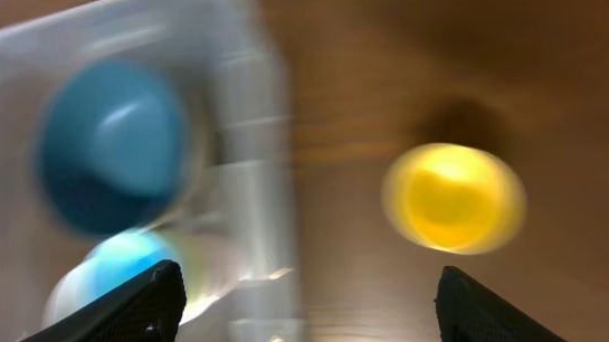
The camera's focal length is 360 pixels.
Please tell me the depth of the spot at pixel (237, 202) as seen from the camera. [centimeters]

38.7 cm.

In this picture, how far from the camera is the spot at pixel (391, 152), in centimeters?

34.7 cm.

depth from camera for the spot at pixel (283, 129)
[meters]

0.379 m.

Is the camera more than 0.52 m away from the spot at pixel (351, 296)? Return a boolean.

False

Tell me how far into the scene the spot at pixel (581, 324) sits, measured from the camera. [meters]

0.295 m.

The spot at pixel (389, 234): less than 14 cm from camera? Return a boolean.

False

